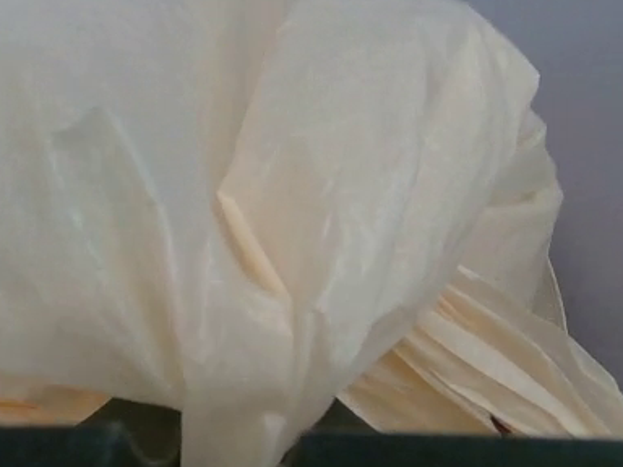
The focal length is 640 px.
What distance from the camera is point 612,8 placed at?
11.38 inches

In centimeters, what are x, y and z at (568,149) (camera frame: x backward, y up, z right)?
(-32.1, 4.0, 12.2)

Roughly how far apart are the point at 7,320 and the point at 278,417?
5.0cm

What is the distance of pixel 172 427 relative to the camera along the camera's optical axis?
0.077m

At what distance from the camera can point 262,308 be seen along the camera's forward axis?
0.306 feet

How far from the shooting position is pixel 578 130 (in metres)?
0.315

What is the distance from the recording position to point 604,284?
32.1cm

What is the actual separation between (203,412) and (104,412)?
0.013m

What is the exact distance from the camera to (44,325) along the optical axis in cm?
9.8

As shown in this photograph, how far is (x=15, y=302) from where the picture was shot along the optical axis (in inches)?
3.94

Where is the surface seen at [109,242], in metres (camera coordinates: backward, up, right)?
(-0.100, -0.001, -0.033)

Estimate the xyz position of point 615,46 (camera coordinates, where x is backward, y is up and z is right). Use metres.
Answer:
(-0.291, 0.081, 0.131)

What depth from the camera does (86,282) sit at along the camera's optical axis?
0.097 m

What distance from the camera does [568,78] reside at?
31.3cm
